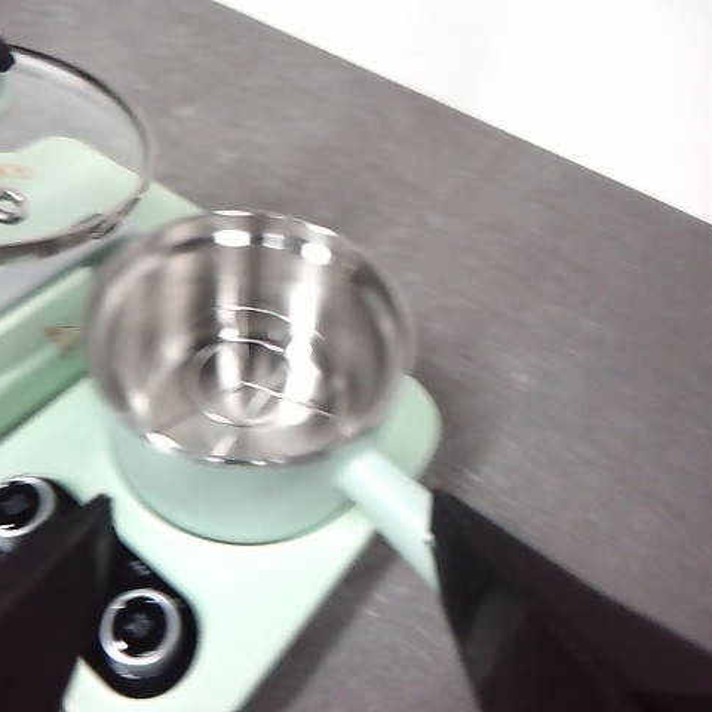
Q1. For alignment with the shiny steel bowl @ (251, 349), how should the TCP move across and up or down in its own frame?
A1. In the gripper frame, pointing the fingers straight at the shiny steel bowl @ (251, 349) calls for a shift of 11mm to the left and 63mm down.

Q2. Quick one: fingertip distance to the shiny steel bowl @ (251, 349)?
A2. Right now, the shiny steel bowl @ (251, 349) is 259mm from the gripper tips.

